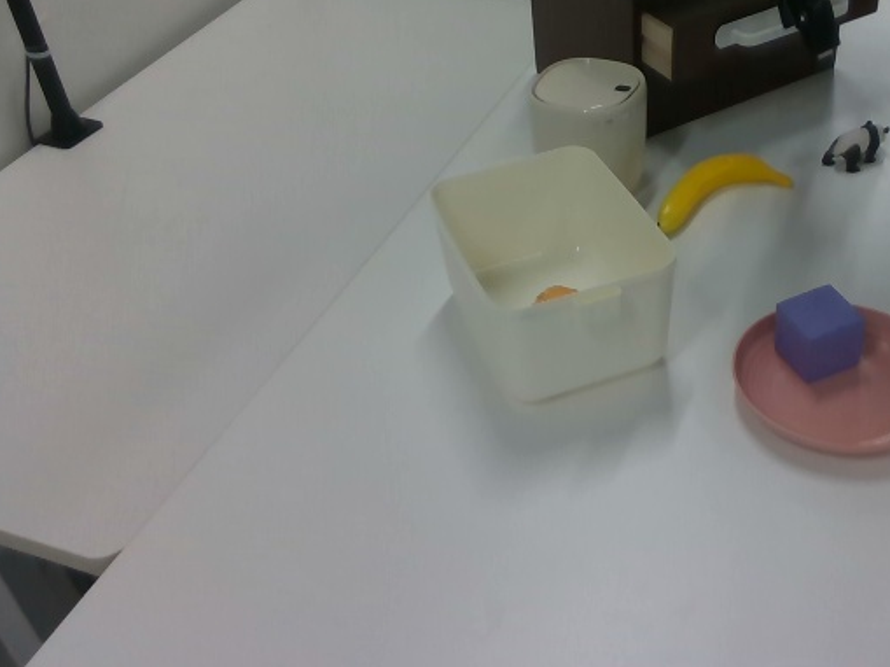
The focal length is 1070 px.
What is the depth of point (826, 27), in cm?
112.1
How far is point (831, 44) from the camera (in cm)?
113.9
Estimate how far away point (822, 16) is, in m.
1.11
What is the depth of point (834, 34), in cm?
112.9
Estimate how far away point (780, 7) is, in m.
1.23
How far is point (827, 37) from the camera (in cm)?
114.8
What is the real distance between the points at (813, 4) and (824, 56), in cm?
7.5
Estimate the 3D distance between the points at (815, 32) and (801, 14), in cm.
4.4
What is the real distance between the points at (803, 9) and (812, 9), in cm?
3.2
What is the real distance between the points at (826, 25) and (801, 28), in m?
0.04
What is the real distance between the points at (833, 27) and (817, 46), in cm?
2.6
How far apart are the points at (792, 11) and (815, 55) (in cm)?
5.7
